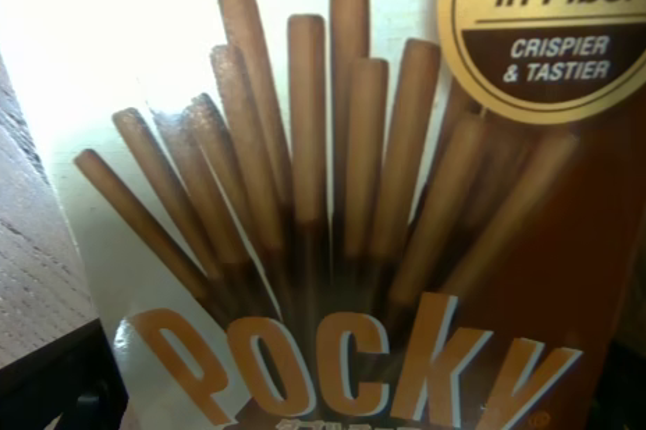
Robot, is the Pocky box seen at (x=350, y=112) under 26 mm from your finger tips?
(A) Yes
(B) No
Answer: (B) No
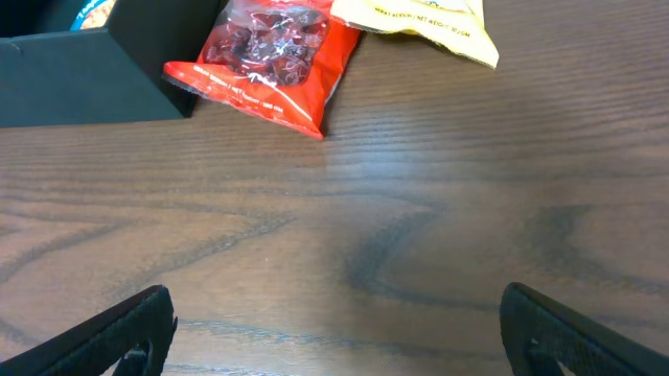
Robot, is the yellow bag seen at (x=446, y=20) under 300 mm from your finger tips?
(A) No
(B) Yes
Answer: (B) Yes
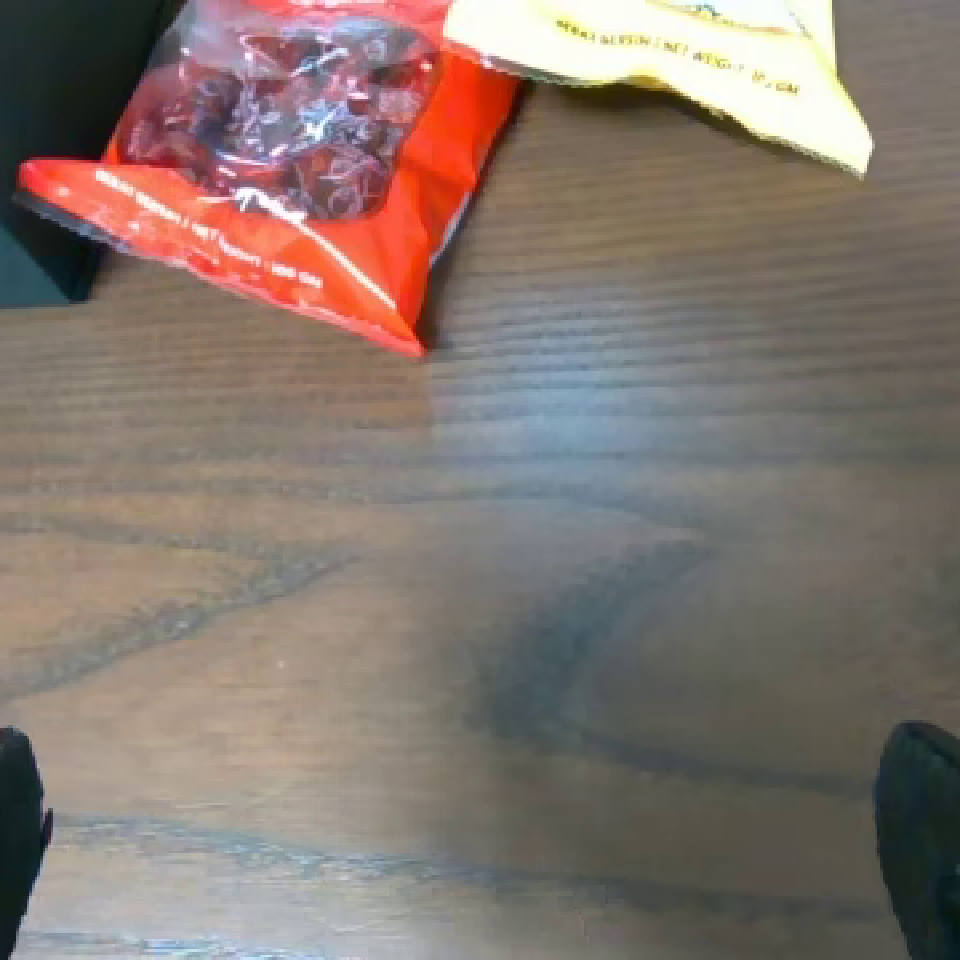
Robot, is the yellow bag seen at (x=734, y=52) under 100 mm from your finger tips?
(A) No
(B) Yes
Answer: (A) No
